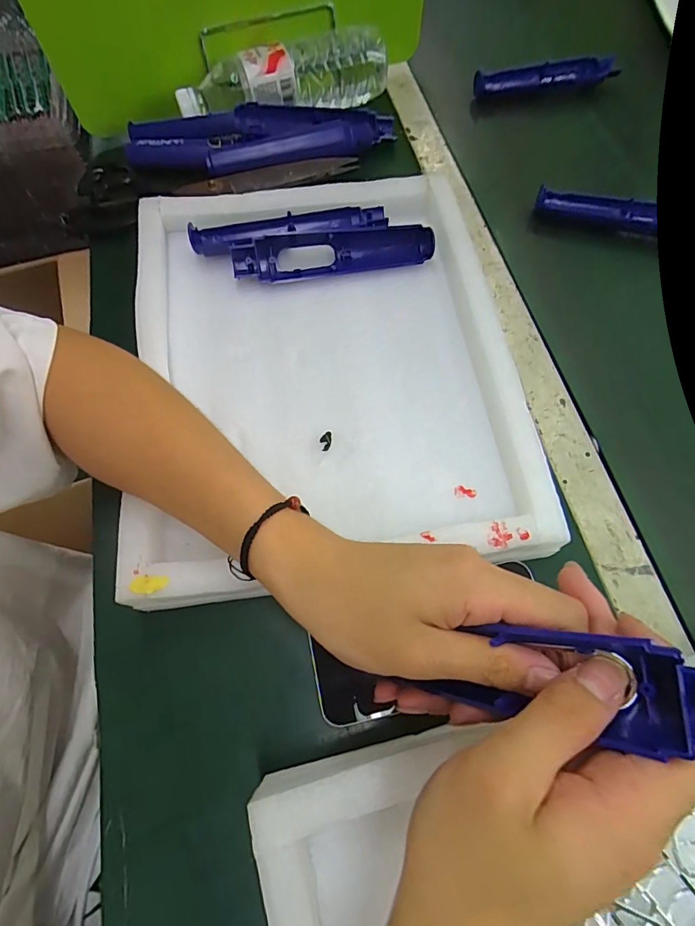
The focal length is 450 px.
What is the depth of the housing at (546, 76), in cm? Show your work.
Edges: (472, 87), (619, 69)
Physical size ≈ 17.6 cm
Size in the image = √((619 − 472)² + (87 − 69)²) = 148 px
Depth = focal length × physical size ÷ size in the image = 450 × 17.6 ÷ 148 = 53.5 cm
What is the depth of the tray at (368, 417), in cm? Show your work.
Edges: (117, 530), (570, 530)
Physical size ≈ 36.0 cm
Size in the image = 570 − 117 = 453 px
Depth = focal length × physical size ÷ size in the image = 450 × 36.0 ÷ 453 = 35.8 cm
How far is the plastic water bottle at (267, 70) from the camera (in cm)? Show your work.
Edges: (175, 92), (387, 62)
Physical size ≈ 22.7 cm
Size in the image = √((387 − 175)² + (92 − 62)²) = 214 px
Depth = focal length × physical size ÷ size in the image = 450 × 22.7 ÷ 214 = 47.7 cm
